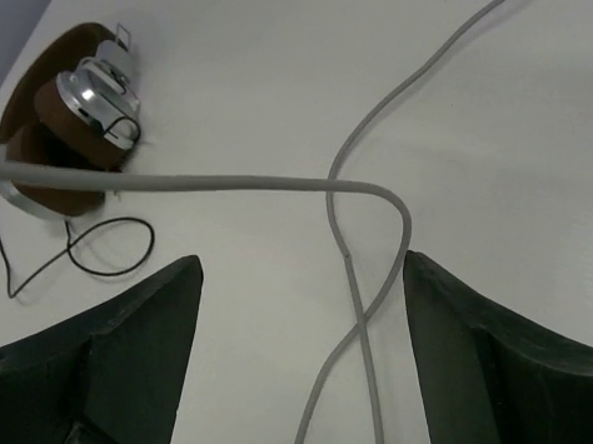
### Would a rightward sideways sweep of the gripper, in the camera's view, be the direction that could clip the padded oblong earcup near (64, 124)?
No

### Holding the gripper still, which way must the padded oblong earcup be shifted, right or left as the camera sees it, to end up at the gripper?
Right

